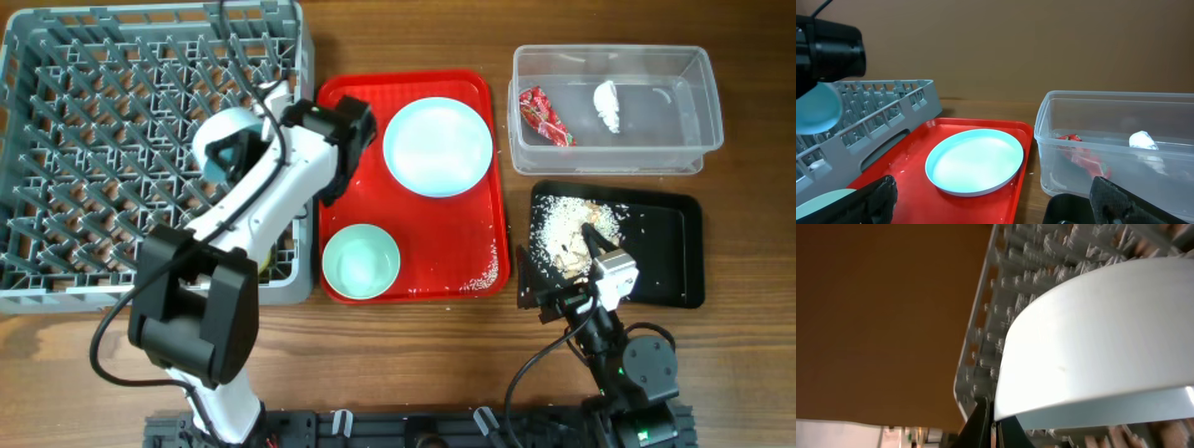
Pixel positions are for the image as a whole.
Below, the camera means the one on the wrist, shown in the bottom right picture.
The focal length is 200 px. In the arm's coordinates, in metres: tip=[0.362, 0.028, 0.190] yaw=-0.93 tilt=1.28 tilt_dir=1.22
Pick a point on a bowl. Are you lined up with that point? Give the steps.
Bowl: pixel (1095, 336)
Spot straight below the gripper: (1185, 424)
Offset right in the picture ≈ 0.050 m (measured parallel to the ground, though from here the point appears left of the landing spot)
Offset up in the picture ≈ 0.017 m
Picture right, in the arm's axes = (cos(yaw), sin(yaw)) = (cos(-0.93), sin(-0.93)) = (0.598, -0.802)
Picture up, in the arm's axes = (-sin(yaw), cos(yaw)) = (0.802, 0.598)
Move = offset right × picture right + offset up × picture up = 0.050 × (0.598, -0.802) + 0.017 × (0.802, 0.598) = (0.044, -0.030) m
Target = tip + move = (0.362, 0.028) + (0.044, -0.030) = (0.406, -0.002) m
Length of the move = √(0.044² + (-0.030)²) = 0.053 m
Lined up (within 0.02 m)? 0.053 ≥ 0.02, so no
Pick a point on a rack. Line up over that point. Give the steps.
Rack: pixel (995, 311)
Spot straight below the gripper: (1185, 424)
Offset right in the picture ≈ -0.258 m
Offset up in the picture ≈ 0.256 m
Picture right, in the arm's axes = (cos(yaw), sin(yaw)) = (cos(-0.93), sin(-0.93)) = (0.598, -0.802)
Picture up, in the arm's axes = (-sin(yaw), cos(yaw)) = (0.802, 0.598)
Move = offset right × picture right + offset up × picture up = -0.258 × (0.598, -0.802) + 0.256 × (0.802, 0.598) = (0.051, 0.360) m
Target = tip + move = (0.362, 0.028) + (0.051, 0.360) = (0.413, 0.388) m
Length of the move = √(0.051² + 0.360²) = 0.364 m
Already lined up (within 0.02 m)? 0.364 ≥ 0.02, so no
